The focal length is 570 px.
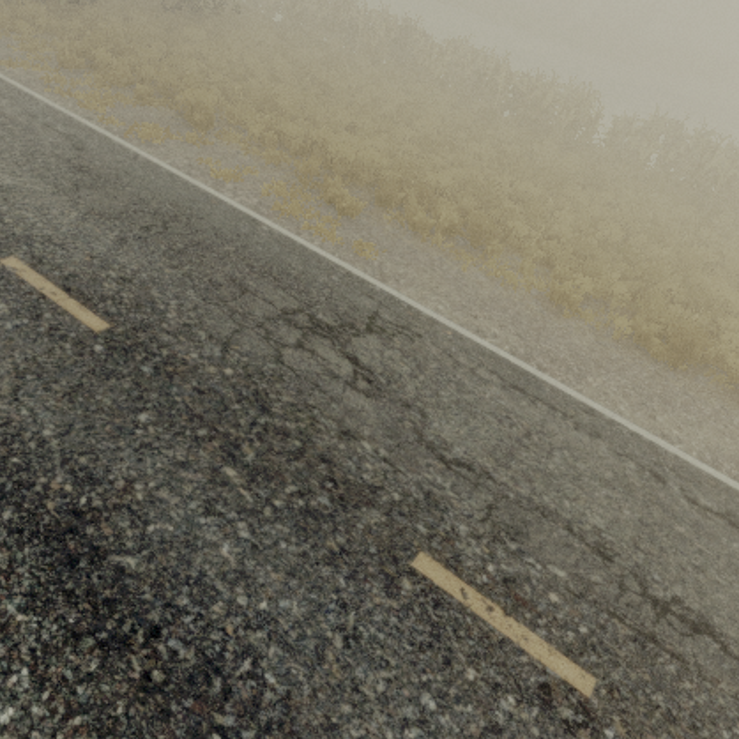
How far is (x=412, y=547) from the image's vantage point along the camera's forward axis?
4.95 metres

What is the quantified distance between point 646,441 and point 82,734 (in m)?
6.30

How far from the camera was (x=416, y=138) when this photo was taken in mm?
14754

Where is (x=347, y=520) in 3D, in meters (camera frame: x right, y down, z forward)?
(-0.18, 1.31, 5.02)

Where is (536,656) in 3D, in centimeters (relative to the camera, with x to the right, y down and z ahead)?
(131, 222, 443)

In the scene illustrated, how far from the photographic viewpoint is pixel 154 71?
1260cm

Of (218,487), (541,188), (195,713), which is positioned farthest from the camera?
(541,188)

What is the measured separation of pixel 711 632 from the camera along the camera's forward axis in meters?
4.92

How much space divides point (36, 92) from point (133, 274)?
7.02 m

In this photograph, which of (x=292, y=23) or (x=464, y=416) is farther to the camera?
(x=292, y=23)

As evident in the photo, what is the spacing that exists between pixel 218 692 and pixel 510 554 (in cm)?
262

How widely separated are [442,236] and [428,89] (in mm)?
10020

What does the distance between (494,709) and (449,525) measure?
150 centimetres

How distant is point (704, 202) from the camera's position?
15.9 meters

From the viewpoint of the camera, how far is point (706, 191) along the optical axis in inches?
629

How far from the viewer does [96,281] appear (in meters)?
6.85

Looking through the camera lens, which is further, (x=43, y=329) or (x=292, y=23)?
(x=292, y=23)

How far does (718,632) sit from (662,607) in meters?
0.51

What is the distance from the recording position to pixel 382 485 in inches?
213

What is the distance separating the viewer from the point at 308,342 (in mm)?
6865

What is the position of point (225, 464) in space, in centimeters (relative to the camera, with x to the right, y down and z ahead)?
(-129, 85, 522)

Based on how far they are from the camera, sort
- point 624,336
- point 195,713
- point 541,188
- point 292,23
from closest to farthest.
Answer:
point 195,713, point 624,336, point 541,188, point 292,23

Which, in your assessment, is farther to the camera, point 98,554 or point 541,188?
point 541,188
